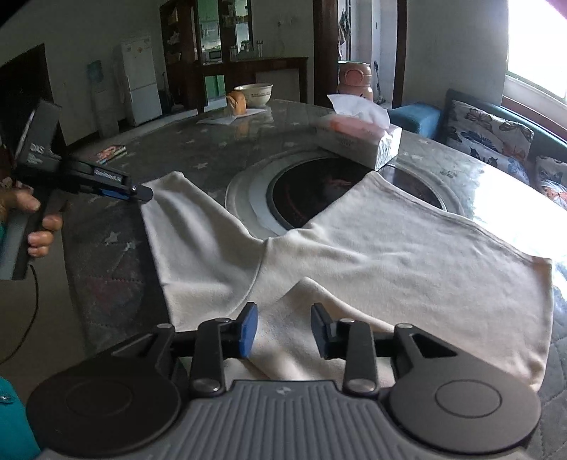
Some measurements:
In camera coordinates, the spot at pixel (365, 443) has a depth of 3.9 cm.
The distance from the spot at pixel (335, 409) to the spot at pixel (195, 26) is 454.1 cm.
Looking at the spot at pixel (311, 177) and the spot at pixel (195, 26), the camera sits closer to the spot at pixel (311, 177).
Straight-line distance, the spot at pixel (135, 341) to the spot at pixel (365, 443): 7.3 cm.
The depth of the spot at pixel (417, 52) is 135.0 cm.
Along the camera's viewing axis, the spot at pixel (335, 409) is 4.9 cm out.
Between the spot at pixel (135, 341) and the spot at pixel (232, 243), the more distant from the lens is the spot at pixel (232, 243).
